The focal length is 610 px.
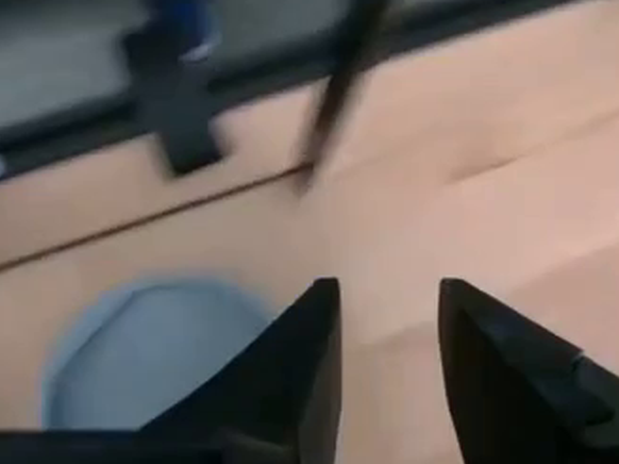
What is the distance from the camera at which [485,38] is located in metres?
0.239

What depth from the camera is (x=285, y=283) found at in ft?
0.722

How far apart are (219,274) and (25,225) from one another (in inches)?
2.71

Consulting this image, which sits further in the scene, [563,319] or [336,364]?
[563,319]

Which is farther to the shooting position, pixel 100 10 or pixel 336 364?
pixel 100 10

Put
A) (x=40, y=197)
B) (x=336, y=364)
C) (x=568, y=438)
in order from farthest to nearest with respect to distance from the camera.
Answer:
(x=40, y=197) → (x=336, y=364) → (x=568, y=438)

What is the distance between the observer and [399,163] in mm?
230

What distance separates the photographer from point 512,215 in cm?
23.2

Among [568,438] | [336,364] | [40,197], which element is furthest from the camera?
[40,197]

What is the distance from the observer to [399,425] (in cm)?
21.9

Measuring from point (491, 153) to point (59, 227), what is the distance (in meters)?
0.160

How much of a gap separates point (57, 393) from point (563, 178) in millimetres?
197

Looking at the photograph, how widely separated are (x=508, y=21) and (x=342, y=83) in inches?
2.93

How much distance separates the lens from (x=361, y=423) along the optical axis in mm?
218

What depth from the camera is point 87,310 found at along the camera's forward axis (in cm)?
20.9

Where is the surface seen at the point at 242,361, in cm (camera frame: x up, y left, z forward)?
(-1.5, 0.8, 7.5)

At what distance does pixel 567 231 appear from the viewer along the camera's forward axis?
23.3 cm

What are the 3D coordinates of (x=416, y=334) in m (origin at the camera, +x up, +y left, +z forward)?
(-0.037, -0.039, 0.223)

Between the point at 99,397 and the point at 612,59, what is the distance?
233 millimetres

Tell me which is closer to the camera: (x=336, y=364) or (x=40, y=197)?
(x=336, y=364)

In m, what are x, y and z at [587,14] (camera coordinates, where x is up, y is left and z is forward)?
(0.091, -0.116, 0.244)

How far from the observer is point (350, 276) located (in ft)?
0.732

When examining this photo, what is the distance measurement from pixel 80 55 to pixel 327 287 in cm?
16.7
